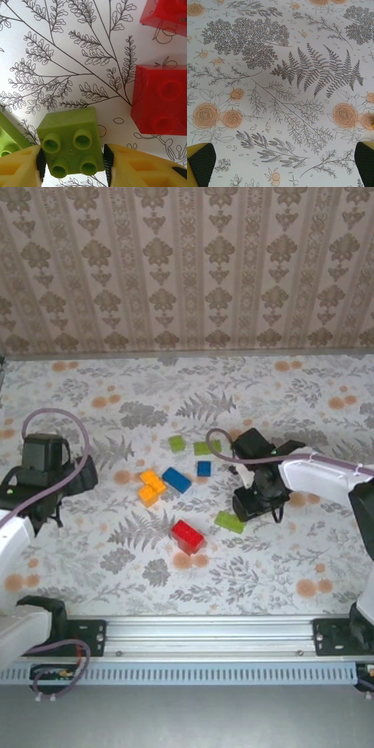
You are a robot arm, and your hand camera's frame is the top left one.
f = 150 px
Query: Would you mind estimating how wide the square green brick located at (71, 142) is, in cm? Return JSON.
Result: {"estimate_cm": 3}
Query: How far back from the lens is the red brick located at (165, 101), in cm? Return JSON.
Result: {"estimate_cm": 7}
